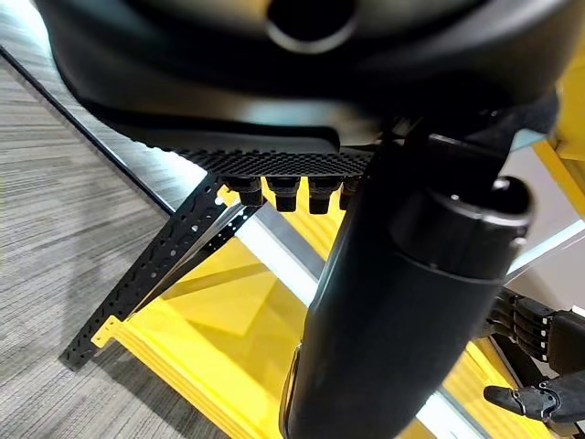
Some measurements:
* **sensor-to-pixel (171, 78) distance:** 5.0 centimetres
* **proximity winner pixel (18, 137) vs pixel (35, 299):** pixel (35, 299)
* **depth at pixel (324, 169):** 8.8 centimetres
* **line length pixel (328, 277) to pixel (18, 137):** 114.2 centimetres
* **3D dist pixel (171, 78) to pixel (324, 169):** 4.9 centimetres
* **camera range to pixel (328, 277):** 7.7 centimetres
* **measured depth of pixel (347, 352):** 7.7 centimetres
